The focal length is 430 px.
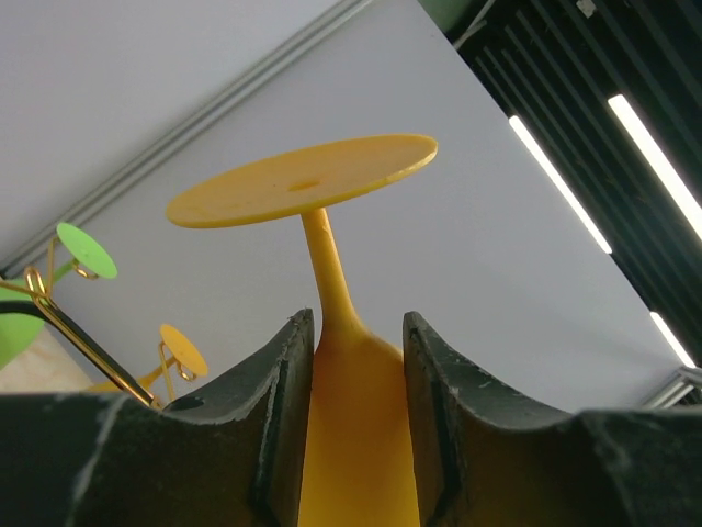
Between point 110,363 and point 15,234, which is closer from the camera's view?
point 110,363

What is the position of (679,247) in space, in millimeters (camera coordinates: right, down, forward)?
(1707, -87, 2239)

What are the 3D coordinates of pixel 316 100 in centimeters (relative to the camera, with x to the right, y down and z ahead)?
(-7.8, -31.7, 82.8)

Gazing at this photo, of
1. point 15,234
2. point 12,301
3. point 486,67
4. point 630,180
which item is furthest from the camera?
point 486,67

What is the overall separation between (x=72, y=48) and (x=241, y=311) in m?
0.51

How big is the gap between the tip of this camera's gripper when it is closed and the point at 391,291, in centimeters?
69.4

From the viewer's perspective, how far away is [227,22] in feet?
2.08

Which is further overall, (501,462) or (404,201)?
(404,201)

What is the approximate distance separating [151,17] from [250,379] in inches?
23.04

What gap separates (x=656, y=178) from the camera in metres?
2.07

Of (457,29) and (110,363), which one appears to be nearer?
(110,363)

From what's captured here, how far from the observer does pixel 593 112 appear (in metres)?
2.07

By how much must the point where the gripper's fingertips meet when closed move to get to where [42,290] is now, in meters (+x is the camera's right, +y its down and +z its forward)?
(-0.253, 0.002, 0.191)

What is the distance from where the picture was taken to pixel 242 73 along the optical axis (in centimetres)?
80.1

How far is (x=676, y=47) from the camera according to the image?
1.59m

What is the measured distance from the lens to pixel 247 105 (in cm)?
82.3

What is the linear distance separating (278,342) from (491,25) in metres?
2.60

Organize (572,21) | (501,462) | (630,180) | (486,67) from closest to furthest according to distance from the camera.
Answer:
(501,462), (572,21), (630,180), (486,67)

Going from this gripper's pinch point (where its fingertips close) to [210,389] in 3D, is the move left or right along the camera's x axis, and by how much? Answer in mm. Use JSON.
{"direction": "left", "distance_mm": 29}

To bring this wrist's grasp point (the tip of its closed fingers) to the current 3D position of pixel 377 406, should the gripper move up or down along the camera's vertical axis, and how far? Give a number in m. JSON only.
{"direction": "down", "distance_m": 0.025}

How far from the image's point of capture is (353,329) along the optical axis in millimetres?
139

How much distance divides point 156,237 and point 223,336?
232 mm

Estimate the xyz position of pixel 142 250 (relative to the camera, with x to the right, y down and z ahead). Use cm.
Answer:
(-41.6, -2.6, 82.6)

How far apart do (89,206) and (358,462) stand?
84.8 cm

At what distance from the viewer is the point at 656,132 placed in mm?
1878

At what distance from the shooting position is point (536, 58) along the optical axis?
7.138 ft

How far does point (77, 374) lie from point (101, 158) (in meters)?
0.38
